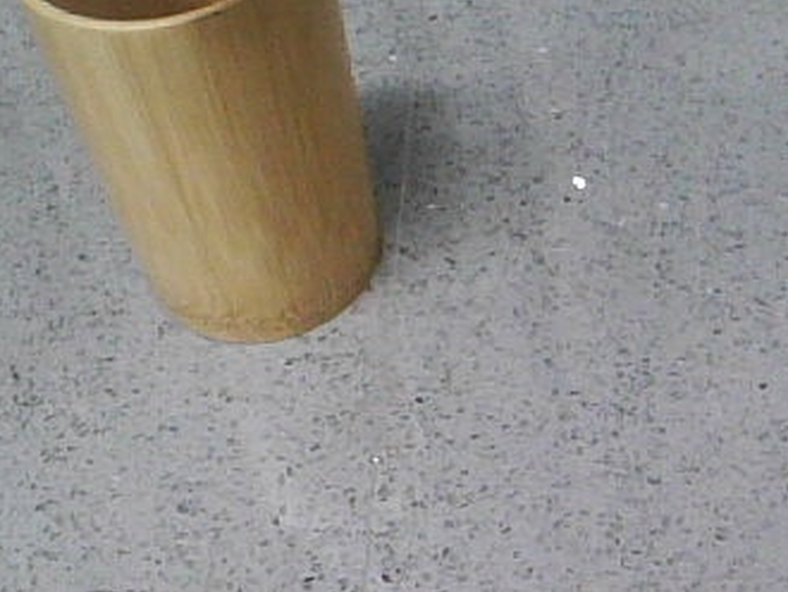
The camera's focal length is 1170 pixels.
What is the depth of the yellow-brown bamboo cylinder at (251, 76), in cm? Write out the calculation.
True size ≈ 7.6 cm
Opposite edges: (72, 114), (350, 56)
Size in pixels = √((350 − 72)² + (114 − 56)²) = 284 px
Distance = focal length × true size ÷ size in pixels = 1170 × 7.6 ÷ 284 = 31.3 cm
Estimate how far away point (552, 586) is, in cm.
33.1
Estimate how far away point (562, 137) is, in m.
0.439
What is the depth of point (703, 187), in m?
0.421
